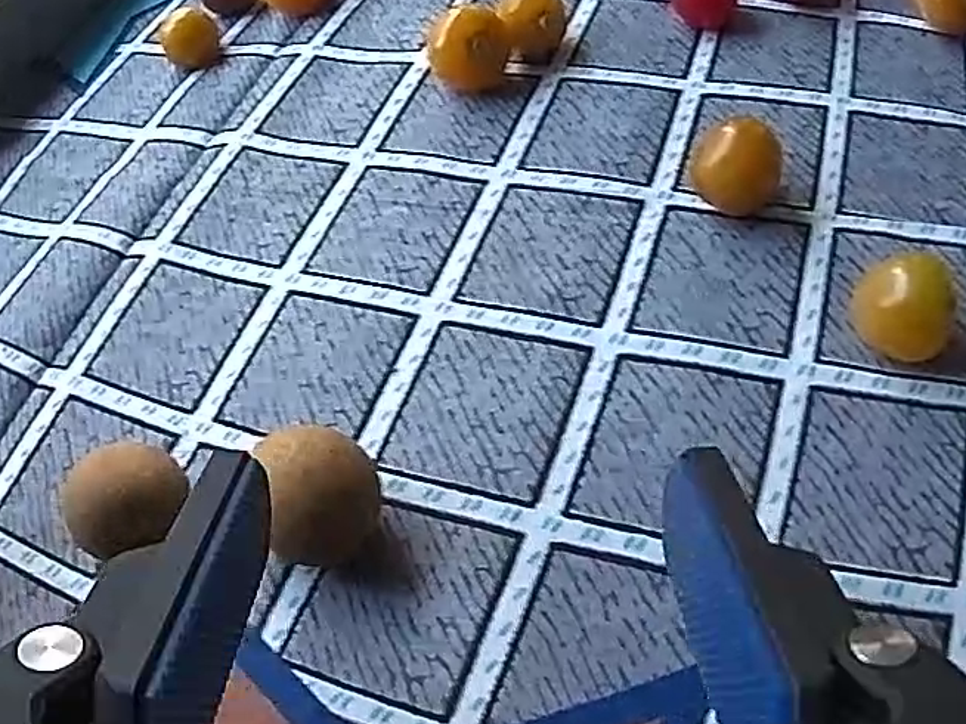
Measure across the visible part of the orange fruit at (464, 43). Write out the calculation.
Actual size ≈ 2.3 cm
Edges: (439, 18), (502, 81)
Apparent size = √((502 - 439)² + (81 - 18)²) = 89 px
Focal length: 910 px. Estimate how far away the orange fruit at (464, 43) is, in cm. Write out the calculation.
Distance = focal length · actual size / apparent size = 910 · 2.3 / 89 = 23.5 cm
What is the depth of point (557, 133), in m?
0.228
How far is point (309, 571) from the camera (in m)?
0.159
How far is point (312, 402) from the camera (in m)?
0.186
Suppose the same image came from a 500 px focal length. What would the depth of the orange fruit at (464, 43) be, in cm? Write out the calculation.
Distance = focal length · actual size / apparent size = 500 · 2.3 / 89 = 12.9 cm
